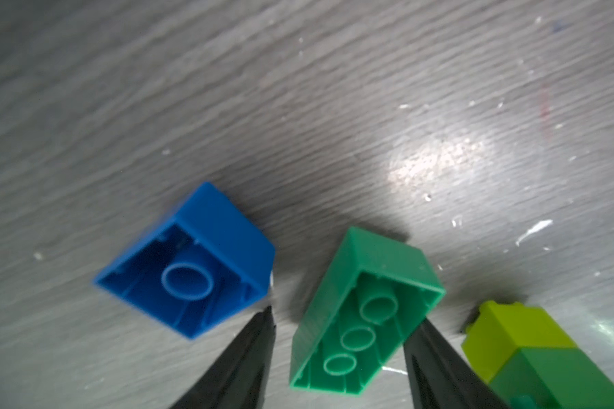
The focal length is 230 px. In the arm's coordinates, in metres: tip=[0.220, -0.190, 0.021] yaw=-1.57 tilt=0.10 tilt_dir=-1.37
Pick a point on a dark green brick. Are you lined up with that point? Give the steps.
Dark green brick: at (362, 319)
Spot straight below the gripper: (334, 326)
Error right in the image ≈ 0.009 m
Error up in the image ≈ 0.018 m
Image right, in the arm's axes = (cos(yaw), sin(yaw)) = (cos(-1.57), sin(-1.57)) = (0.001, -1.000)
Image up, in the arm's axes = (-sin(yaw), cos(yaw)) = (1.000, 0.001)
Move = error right × image right + error up × image up = 0.009 × (0.001, -1.000) + 0.018 × (1.000, 0.001) = (0.018, -0.009) m
New position = tip + move = (0.220, -0.190) + (0.018, -0.009) = (0.238, -0.199) m
Distance to move = √(0.018² + (-0.009)²) = 0.02012 m
Lined up (within 0.02 m)? 0.02012 ≥ 0.02, so no
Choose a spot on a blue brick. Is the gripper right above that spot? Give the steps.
Blue brick: at (192, 262)
Spot straight below the gripper: (334, 326)
Error right in the image ≈ -0.038 m
Error up in the image ≈ 0.046 m
Image right, in the arm's axes = (cos(yaw), sin(yaw)) = (cos(-1.57), sin(-1.57)) = (0.001, -1.000)
Image up, in the arm's axes = (-sin(yaw), cos(yaw)) = (1.000, 0.001)
Move = error right × image right + error up × image up = -0.038 × (0.001, -1.000) + 0.046 × (1.000, 0.001) = (0.046, 0.038) m
New position = tip + move = (0.220, -0.190) + (0.046, 0.038) = (0.266, -0.152) m
Distance to move = √(0.046² + 0.038²) = 0.060 m
Lined up (within 0.02 m)? 0.060 ≥ 0.02, so no
